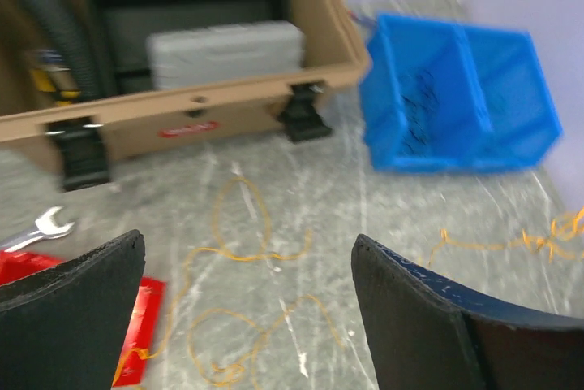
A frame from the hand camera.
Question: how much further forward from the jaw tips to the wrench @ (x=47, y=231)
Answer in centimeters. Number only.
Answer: 16.9

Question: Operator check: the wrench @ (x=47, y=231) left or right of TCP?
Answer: left

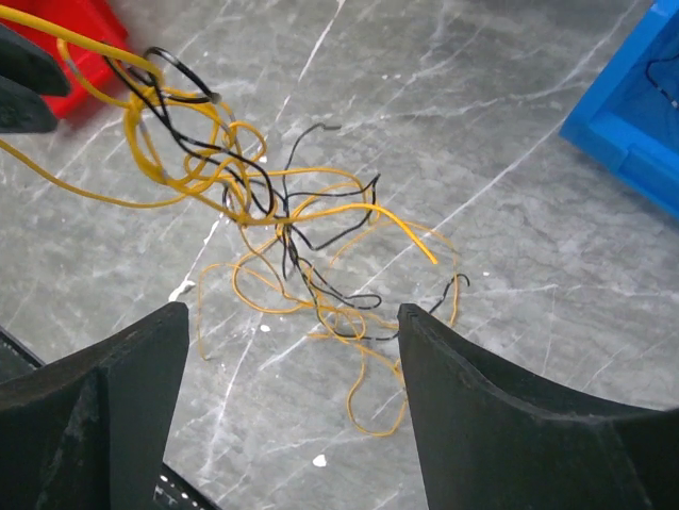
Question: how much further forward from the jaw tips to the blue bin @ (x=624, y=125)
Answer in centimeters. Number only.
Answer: 15.4

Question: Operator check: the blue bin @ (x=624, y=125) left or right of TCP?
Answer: right

